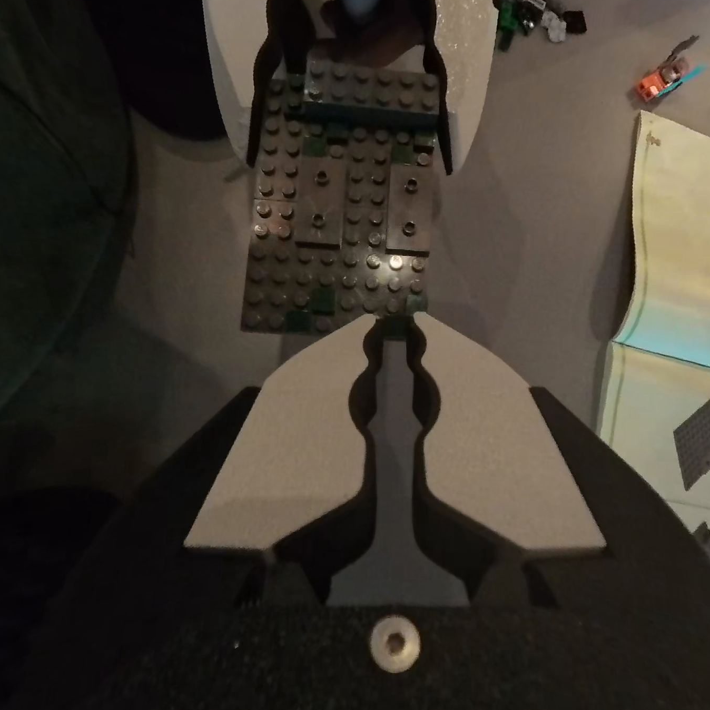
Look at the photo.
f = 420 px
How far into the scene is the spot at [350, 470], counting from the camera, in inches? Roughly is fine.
3
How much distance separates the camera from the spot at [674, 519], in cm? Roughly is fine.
6
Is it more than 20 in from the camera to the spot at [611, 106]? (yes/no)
No
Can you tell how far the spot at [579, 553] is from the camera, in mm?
60
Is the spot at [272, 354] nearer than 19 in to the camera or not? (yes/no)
Yes
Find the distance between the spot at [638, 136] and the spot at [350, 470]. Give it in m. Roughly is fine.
0.37
